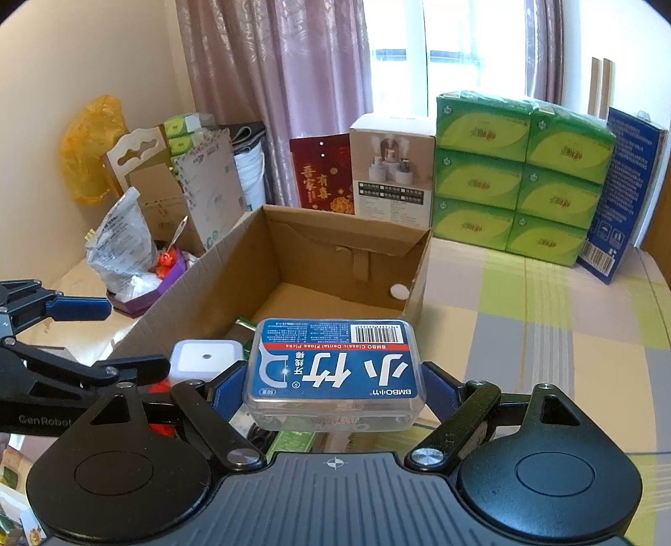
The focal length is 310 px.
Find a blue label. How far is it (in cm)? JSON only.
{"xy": [304, 359], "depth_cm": 13.0}
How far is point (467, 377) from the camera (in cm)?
31.7
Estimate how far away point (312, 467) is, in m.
0.055
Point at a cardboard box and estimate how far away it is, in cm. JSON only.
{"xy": [392, 150], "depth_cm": 42.4}
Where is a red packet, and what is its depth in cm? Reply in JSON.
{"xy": [322, 164], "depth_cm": 47.9}
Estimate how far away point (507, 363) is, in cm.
32.1
